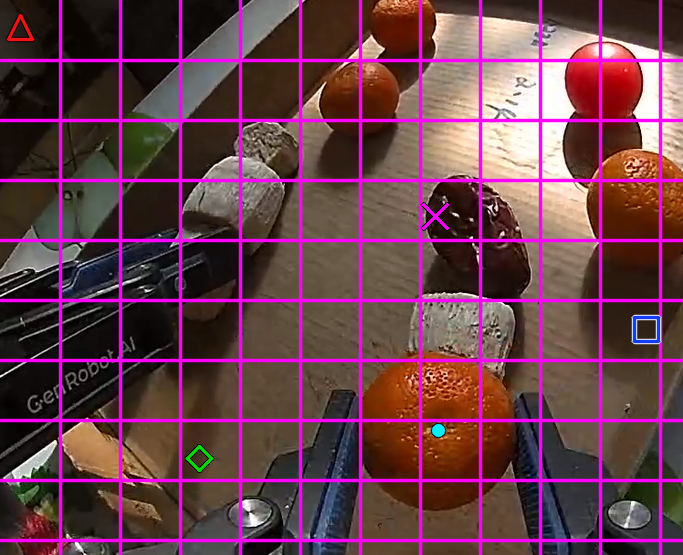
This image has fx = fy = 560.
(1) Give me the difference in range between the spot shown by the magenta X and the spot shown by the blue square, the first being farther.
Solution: 2.4 centimetres.
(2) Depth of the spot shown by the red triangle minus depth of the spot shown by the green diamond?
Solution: 135.5 centimetres.
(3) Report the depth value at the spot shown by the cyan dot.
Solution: 10.4 centimetres.
